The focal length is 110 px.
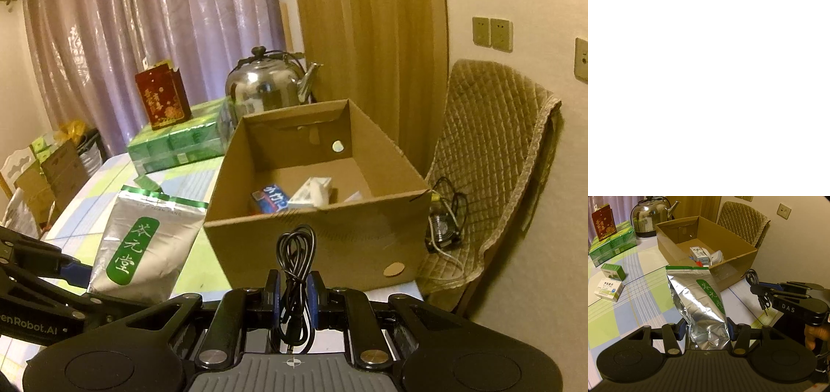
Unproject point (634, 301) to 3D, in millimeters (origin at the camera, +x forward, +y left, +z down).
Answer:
(294, 221, 28)

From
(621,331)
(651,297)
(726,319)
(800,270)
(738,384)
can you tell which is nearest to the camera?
(738,384)

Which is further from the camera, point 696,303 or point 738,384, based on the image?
point 696,303

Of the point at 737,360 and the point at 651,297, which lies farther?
the point at 651,297

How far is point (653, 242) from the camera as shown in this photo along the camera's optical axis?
0.485 metres

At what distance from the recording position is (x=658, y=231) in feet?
1.152

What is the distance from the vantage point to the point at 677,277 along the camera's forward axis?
140 mm

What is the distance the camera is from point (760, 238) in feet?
2.175

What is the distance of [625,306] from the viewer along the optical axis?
0.914 ft

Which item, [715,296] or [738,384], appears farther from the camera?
[715,296]

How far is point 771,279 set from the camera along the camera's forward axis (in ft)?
2.591

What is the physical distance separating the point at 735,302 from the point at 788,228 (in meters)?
0.634

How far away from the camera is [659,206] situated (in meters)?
0.436

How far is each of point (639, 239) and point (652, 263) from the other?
26.8 cm

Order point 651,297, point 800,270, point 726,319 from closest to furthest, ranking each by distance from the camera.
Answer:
1. point 726,319
2. point 651,297
3. point 800,270

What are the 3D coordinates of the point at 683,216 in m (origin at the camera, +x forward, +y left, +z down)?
(0.697, 0.180, -0.572)

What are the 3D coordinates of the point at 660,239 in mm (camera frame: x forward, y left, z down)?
(363, 171, -195)

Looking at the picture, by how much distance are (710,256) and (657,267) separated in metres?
0.199

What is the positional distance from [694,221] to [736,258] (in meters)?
0.329

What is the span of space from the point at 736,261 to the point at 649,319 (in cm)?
27.3

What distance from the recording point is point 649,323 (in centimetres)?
26.3

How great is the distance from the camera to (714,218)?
35.12 inches

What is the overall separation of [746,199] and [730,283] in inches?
29.00
